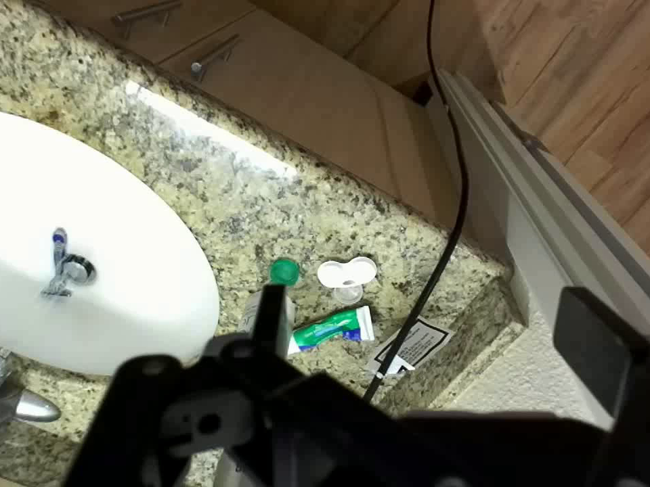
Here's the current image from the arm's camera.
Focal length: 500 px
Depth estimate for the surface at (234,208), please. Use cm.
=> 51.3 cm.
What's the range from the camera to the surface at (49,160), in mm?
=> 509 mm.
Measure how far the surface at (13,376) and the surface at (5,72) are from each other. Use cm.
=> 42.3 cm.
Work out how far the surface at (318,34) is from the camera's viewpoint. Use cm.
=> 122.1 cm.
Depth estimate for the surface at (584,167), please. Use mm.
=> 1384 mm.
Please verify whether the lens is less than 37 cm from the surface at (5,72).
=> No.
